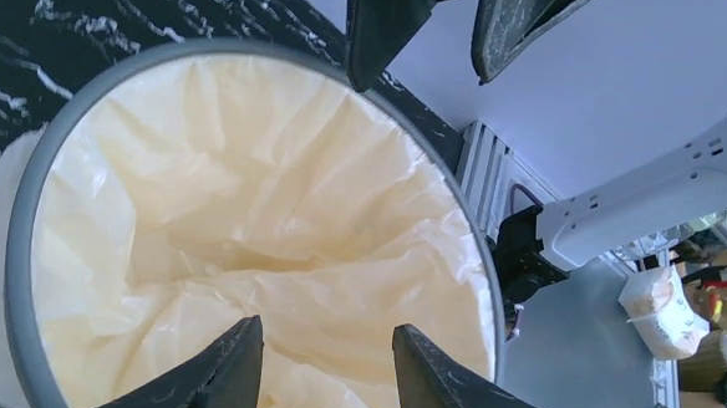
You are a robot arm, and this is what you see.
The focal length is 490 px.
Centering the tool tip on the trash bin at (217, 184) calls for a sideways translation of 0.079m to the left.
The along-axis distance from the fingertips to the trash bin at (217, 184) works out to 0.171m.
